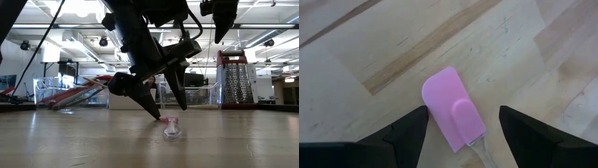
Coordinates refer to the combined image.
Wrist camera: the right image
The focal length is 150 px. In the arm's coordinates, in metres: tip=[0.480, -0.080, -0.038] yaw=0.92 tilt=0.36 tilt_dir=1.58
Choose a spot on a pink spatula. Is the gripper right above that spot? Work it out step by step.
Pink spatula: pixel (451, 107)
Where the gripper would land: (460, 109)
Error right in the picture ≈ -0.008 m
Error up in the picture ≈ 0.002 m
Picture right, in the arm's axes = (cos(yaw), sin(yaw)) = (cos(0.92), sin(0.92)) = (0.606, 0.796)
Picture up, in the arm's axes = (-sin(yaw), cos(yaw)) = (-0.796, 0.606)
Move = error right × picture right + error up × picture up = -0.008 × (0.606, 0.796) + 0.002 × (-0.796, 0.606) = (-0.006, -0.005) m
Target = tip + move = (0.480, -0.080) + (-0.006, -0.005) = (0.474, -0.085) m
Length of the move = √((-0.006)² + (-0.005)²) = 0.008 m
Lined up (within 0.02 m)? 0.008 < 0.02, so yes
